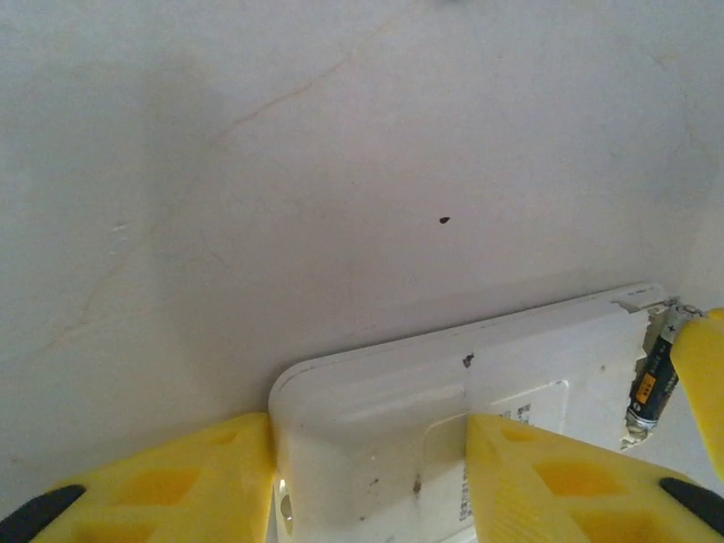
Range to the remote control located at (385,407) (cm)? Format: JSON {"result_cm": 8.4}
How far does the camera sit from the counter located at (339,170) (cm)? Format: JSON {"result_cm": 8.6}
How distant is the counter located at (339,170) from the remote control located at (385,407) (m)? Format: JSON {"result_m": 0.046}
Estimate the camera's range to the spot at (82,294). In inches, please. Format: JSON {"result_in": 2.8}
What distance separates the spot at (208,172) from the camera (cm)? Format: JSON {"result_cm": 7.5}
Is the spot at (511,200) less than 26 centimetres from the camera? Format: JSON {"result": true}
